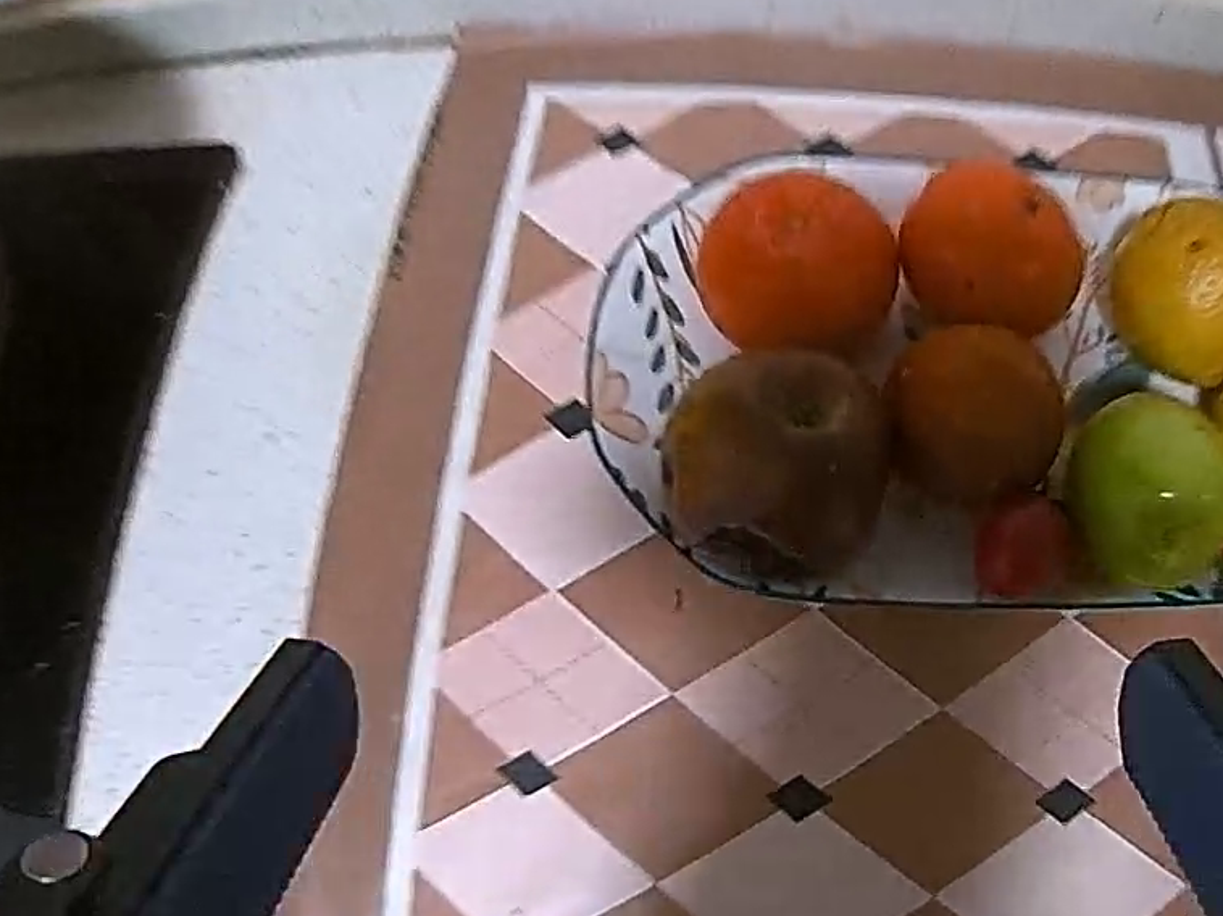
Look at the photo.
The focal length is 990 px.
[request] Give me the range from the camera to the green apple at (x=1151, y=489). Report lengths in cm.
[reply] 25.8 centimeters
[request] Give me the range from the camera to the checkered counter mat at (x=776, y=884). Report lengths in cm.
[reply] 26.9 centimeters
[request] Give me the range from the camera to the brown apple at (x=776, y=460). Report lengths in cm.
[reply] 25.8 centimeters
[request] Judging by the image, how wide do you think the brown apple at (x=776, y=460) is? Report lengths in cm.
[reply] 6.2 centimeters
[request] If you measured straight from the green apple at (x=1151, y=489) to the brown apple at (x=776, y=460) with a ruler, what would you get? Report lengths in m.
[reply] 0.105 meters
